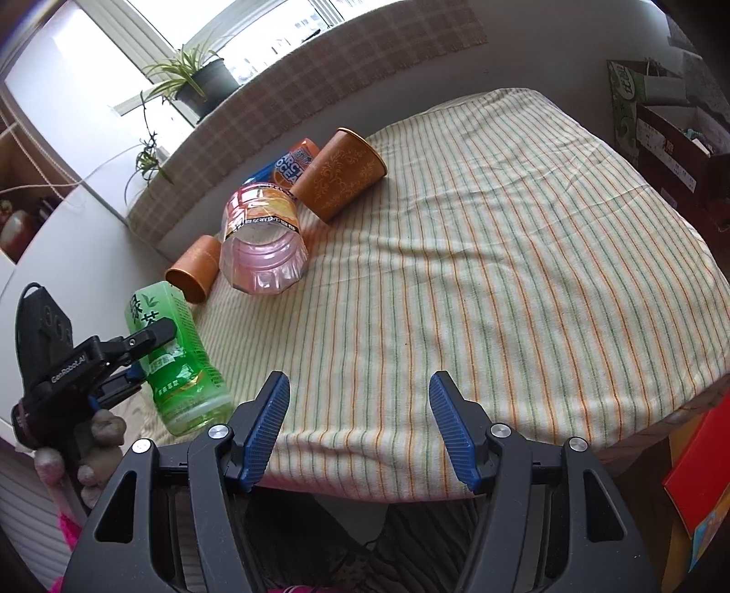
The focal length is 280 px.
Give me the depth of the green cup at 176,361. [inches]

Roughly 6.6 in from the viewpoint.

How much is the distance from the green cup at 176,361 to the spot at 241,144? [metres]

It's about 0.453 m.

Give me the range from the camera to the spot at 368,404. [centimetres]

Somewhere near 15.4 cm.

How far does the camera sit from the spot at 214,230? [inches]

Somewhere near 23.6 in.

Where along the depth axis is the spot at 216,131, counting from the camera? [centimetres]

Approximately 41.4 cm.

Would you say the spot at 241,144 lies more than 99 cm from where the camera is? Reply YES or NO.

NO

